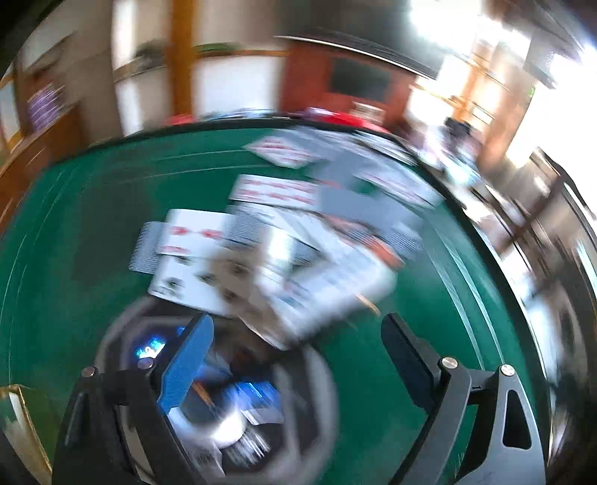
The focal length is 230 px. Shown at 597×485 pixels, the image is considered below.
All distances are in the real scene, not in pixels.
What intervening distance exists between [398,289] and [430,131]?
1.52 m

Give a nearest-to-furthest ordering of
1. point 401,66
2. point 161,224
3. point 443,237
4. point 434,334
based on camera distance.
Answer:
point 434,334, point 161,224, point 443,237, point 401,66

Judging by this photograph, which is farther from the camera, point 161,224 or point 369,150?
point 369,150

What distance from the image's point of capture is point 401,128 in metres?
1.52

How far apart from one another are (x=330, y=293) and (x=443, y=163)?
169.6 cm

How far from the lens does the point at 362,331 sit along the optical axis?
17.7 centimetres

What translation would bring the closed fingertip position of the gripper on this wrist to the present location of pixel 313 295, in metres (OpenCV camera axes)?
(0.012, -0.001, 0.039)

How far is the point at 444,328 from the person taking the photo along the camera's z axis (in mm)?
188

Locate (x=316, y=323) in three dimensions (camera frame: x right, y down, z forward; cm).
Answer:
(1.4, 5.3, 16.2)

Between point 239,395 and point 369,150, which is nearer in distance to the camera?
point 239,395

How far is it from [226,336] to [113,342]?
100 millimetres

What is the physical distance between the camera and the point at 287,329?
15.4 cm

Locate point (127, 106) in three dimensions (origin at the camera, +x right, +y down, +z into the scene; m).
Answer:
(-0.901, -0.764, 0.780)

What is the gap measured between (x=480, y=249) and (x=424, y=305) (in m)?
0.18

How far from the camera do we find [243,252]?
0.662ft

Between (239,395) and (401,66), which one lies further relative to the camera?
(401,66)

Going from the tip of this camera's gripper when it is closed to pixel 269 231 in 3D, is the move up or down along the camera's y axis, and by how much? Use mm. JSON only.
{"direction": "up", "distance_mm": 51}

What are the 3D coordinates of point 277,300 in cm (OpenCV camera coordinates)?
(-1.5, 3.6, 16.1)

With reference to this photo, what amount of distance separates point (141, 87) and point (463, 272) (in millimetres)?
1477

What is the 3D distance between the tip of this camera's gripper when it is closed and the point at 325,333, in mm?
56

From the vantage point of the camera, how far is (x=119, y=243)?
7.25 inches

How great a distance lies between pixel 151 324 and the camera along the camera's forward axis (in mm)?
148

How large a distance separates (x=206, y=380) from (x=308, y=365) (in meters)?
0.07

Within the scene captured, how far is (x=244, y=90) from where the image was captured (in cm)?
106.9

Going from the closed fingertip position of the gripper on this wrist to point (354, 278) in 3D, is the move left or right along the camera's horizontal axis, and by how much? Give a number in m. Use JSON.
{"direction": "right", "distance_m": 0.048}

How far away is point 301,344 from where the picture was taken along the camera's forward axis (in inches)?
6.43

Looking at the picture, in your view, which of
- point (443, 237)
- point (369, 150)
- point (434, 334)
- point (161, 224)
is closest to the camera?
point (434, 334)
